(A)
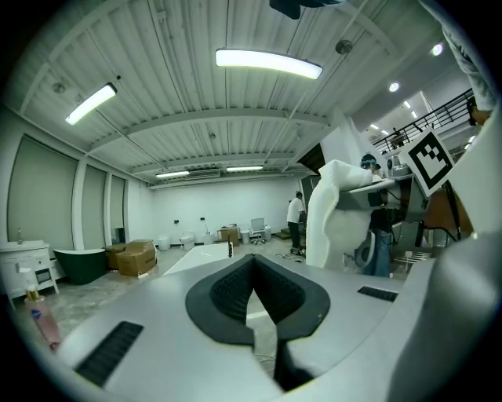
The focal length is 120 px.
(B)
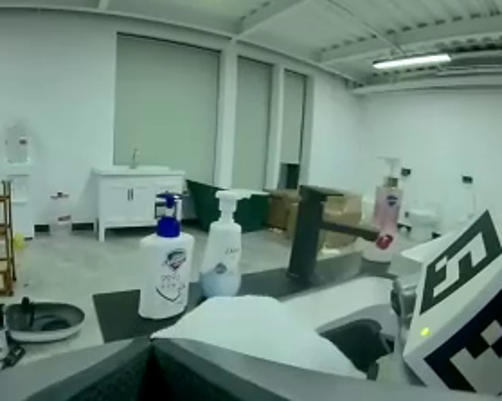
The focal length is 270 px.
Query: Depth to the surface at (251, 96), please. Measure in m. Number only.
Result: 4.41
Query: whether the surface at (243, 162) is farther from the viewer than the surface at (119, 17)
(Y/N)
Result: Y
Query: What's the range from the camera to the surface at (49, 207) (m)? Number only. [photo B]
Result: 2.60
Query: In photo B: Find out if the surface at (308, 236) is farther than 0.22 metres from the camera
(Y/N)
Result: Y
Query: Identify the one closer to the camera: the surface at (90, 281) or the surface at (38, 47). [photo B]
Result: surface at (90, 281)
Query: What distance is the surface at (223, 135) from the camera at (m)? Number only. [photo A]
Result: 2.56
